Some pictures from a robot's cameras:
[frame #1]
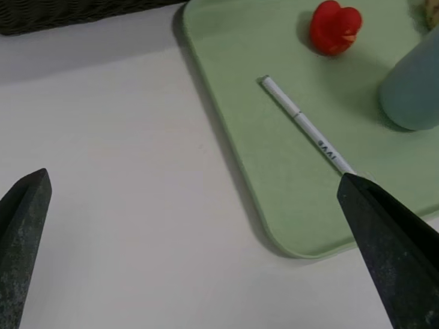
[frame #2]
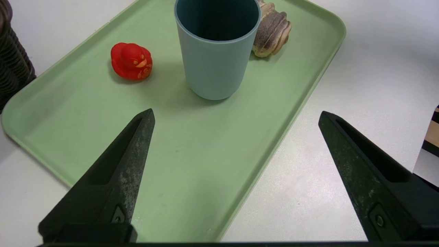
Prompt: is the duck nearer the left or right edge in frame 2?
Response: left

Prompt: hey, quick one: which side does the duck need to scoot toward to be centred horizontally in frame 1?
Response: left

